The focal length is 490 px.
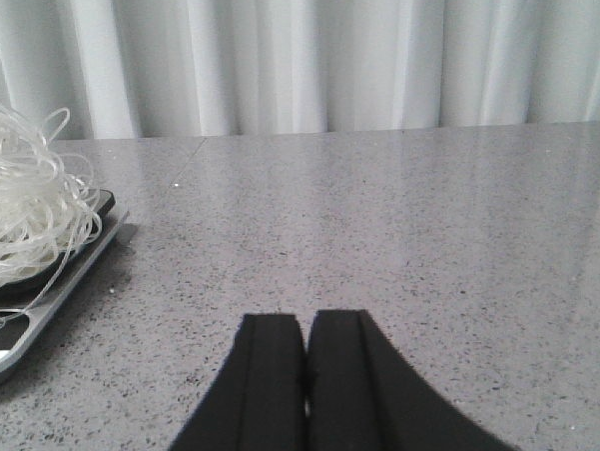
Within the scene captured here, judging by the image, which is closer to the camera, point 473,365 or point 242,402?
point 242,402

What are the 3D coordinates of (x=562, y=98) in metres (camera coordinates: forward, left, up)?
(0.691, -0.365, 0.177)

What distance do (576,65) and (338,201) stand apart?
445 mm

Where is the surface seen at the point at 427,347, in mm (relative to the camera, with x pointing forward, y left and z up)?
(261, -67, -64)

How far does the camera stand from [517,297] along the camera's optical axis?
30.1 centimetres

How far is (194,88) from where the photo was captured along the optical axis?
2.249 feet

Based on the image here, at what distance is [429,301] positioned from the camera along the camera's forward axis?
0.300 meters

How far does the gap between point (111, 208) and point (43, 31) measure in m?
0.427

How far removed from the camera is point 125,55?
0.650 m

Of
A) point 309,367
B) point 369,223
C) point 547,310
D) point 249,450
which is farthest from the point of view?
point 369,223

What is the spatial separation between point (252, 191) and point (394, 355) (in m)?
0.405

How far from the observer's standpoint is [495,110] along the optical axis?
0.690 metres

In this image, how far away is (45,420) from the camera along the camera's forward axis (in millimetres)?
224

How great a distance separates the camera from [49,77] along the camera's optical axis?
679mm

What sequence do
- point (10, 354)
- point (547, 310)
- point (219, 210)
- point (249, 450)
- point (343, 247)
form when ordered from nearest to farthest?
point (249, 450)
point (10, 354)
point (547, 310)
point (343, 247)
point (219, 210)

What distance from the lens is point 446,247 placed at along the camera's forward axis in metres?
0.364

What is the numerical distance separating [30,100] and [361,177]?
1.578 feet

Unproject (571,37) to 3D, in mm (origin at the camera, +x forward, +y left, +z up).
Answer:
(656, -359, 249)

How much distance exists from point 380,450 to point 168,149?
0.604 metres

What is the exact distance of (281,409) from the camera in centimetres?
7.7

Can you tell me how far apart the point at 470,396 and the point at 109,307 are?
21.2cm

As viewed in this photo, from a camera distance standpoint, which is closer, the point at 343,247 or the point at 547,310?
the point at 547,310

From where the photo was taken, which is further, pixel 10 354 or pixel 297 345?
pixel 10 354
